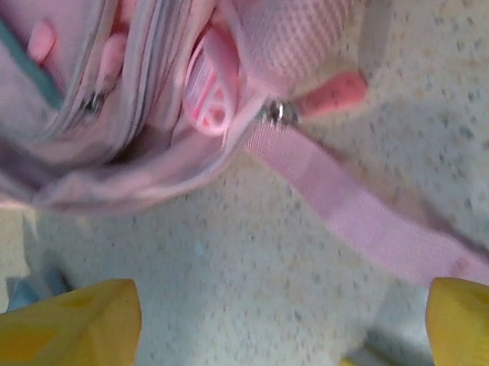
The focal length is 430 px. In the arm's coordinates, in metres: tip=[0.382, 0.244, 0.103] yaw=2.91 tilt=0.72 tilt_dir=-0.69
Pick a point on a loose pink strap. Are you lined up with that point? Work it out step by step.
Loose pink strap: at (363, 208)
Where the gripper would land, going straight down: (429, 200)
Error right in the image ~ -0.025 m
Error up in the image ~ -0.007 m
Image right, in the arm's axes = (cos(yaw), sin(yaw)) = (cos(2.91), sin(2.91)) = (-0.973, 0.230)
Image up, in the arm's axes = (-sin(yaw), cos(yaw)) = (-0.230, -0.973)
Move = error right * image right + error up * image up = -0.025 * (-0.973, 0.230) + (-0.007) * (-0.230, -0.973) = (0.026, 0.001) m
New position = tip + move = (0.382, 0.244) + (0.026, 0.001) = (0.408, 0.245) m
Distance to move = sqrt(0.026**2 + 0.001**2) = 0.026 m
Lined up (within 0.02 m)? 0.026 >= 0.02, so no
